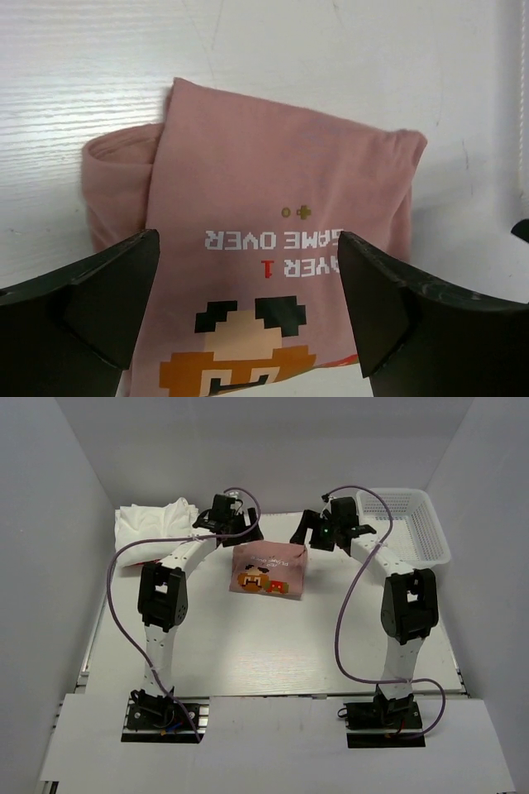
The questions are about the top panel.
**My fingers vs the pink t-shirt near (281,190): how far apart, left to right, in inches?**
I'd say 0.9 in right.

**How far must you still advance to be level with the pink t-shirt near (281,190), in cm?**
Approx. 7.9 cm.

